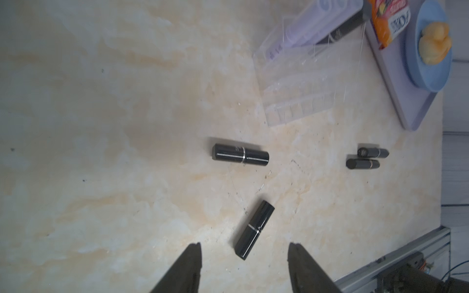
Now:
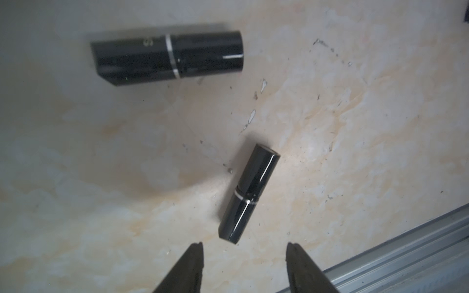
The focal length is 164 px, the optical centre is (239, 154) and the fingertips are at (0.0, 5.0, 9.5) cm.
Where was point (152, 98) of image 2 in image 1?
[223, 167]
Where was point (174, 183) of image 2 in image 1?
[216, 213]
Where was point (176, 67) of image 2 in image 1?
[244, 159]
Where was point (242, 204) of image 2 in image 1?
[253, 232]
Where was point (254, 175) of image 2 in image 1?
[261, 216]
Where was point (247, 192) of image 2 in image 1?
[256, 226]
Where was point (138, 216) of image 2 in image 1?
[189, 232]
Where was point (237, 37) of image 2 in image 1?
[267, 154]
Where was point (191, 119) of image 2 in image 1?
[236, 180]
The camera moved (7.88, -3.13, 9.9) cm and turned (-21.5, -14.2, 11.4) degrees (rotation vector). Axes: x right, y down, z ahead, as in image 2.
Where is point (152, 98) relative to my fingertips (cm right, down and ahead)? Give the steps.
Match in image 1: (223, 167)
Lens distortion: small
Corrected for the turn = (223, 167) rotated by (21.5, 14.2, -11.4) degrees = (261, 103)
Shift in x = 261 − 152 = 109 px
Pixels from centre = 261 − 239 = 22 px
Depth = (focal length × move right − pixels from centre × move ahead) / shift = (164 × 7.88 − 22 × 9.9) / 109 = (1292.32 − 217.8) / 109 = 1074.52 / 109 = 9.9 cm
Right of the camera ≈ -5.3 cm
Down from the camera ≈ -3.2 cm
From the fingertips = (right, down, depth) − fingertips = (-5.3, -3.2, 9.9) − (0.0, 5.0, 9.5) = (-5.3, -8.2, 0.4) cm
Between the fingers? no
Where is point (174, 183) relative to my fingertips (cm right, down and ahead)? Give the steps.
Match in image 1: (216, 213)
Lens distortion: small
Corrected for the turn = (216, 213) rotated by (21.5, 14.2, -11.4) degrees = (263, 148)
Shift in x = 263 − 174 = 89 px
Pixels from centre = 263 − 239 = 24 px
Depth = (focal length × move right − pixels from centre × move ahead) / shift = (164 × 7.88 − 24 × 9.9) / 89 = (1292.32 − 237.6) / 89 = 1054.72 / 89 = 11.9 cm
Right of the camera ≈ -4.7 cm
Down from the camera ≈ 1.9 cm
From the fingertips = (right, down, depth) − fingertips = (-4.7, 1.9, 11.9) − (0.0, 5.0, 9.5) = (-4.7, -3.1, 2.4) cm
Between the fingers? no
